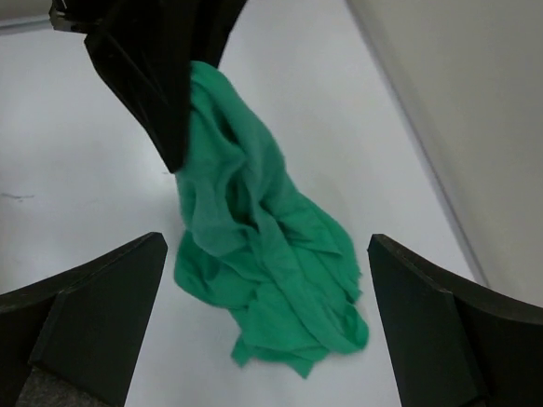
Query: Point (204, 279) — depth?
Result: Point (204, 279) is at a depth of 0.517 metres.
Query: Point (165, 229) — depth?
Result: Point (165, 229) is at a depth of 0.541 metres.
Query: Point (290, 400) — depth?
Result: Point (290, 400) is at a depth of 0.511 metres.
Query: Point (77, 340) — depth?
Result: Point (77, 340) is at a depth of 0.088 metres.
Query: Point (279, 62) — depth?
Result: Point (279, 62) is at a depth of 0.652 metres.
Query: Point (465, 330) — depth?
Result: Point (465, 330) is at a depth of 0.072 metres.
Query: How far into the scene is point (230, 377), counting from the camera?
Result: In this image, the depth of point (230, 377) is roughly 0.506 metres.
